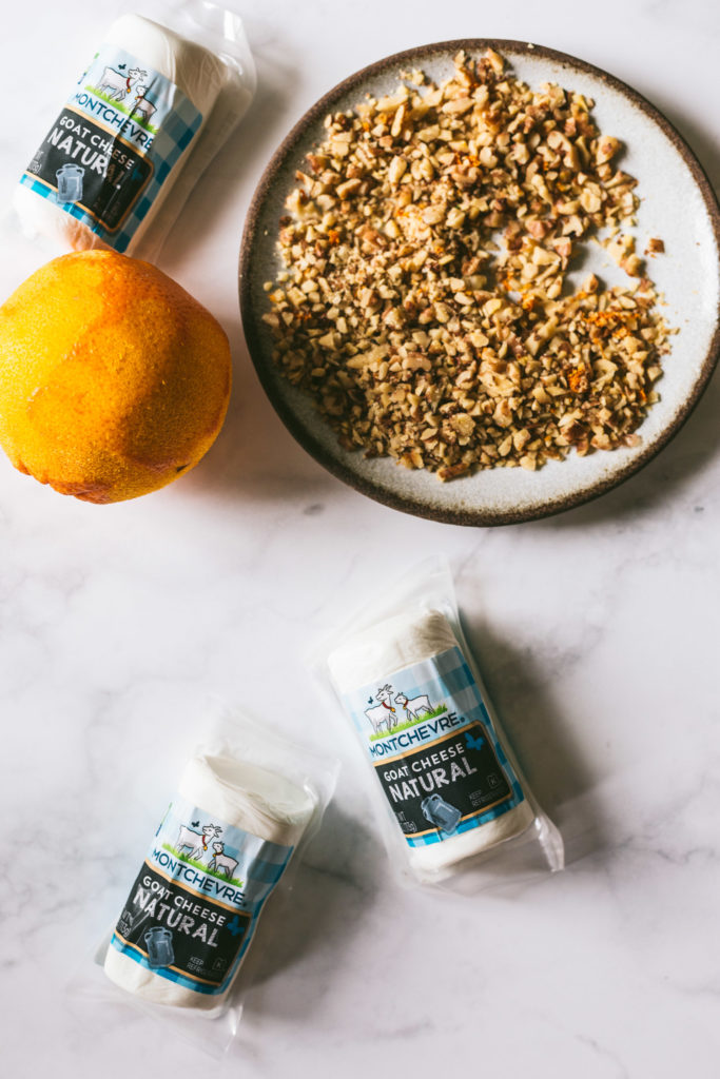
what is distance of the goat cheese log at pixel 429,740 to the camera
Around 0.365 m.
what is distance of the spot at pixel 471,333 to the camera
Around 0.378 m.
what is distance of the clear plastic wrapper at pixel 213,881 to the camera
Around 0.368 m.
